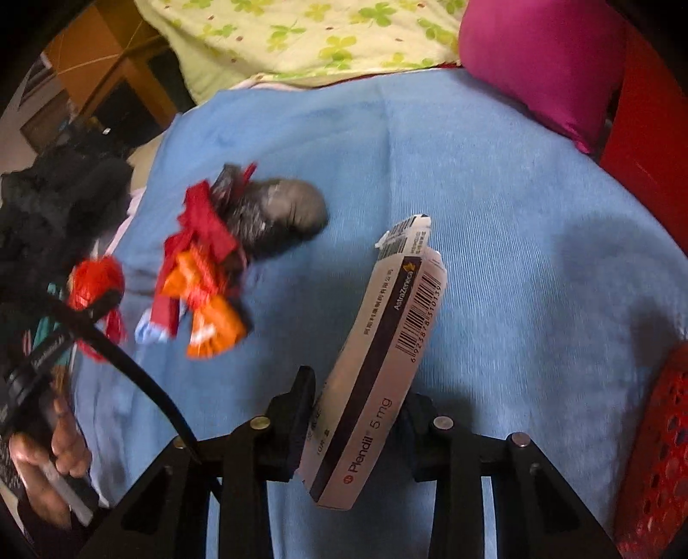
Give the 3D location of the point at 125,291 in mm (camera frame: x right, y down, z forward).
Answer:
(-298, -16, 259)

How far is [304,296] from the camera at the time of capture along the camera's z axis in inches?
6.43

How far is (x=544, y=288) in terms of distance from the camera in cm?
12.0

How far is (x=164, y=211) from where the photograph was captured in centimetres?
32.7

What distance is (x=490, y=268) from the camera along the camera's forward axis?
135 millimetres

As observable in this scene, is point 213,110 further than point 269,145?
Yes

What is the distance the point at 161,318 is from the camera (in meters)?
0.158

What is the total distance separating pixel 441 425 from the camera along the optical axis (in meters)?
0.073

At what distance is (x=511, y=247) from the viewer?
136mm

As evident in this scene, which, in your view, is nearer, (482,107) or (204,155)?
(482,107)

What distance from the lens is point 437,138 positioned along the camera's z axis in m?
0.202

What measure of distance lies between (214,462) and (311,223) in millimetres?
143

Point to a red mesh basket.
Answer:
(663, 453)

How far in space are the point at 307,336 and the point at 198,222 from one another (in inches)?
3.99

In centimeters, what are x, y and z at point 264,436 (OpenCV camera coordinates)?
(-2.6, 4.1, 7.1)

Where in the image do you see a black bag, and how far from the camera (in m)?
(280,215), 0.146 m

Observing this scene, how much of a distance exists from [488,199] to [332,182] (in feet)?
0.417

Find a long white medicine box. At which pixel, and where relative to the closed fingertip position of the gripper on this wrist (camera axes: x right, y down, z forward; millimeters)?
(378, 366), offset (9, -15, -39)

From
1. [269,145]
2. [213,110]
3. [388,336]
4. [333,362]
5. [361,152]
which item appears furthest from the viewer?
[213,110]

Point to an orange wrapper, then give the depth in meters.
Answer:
(207, 308), 0.147 meters

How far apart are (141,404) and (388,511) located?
22.1 centimetres
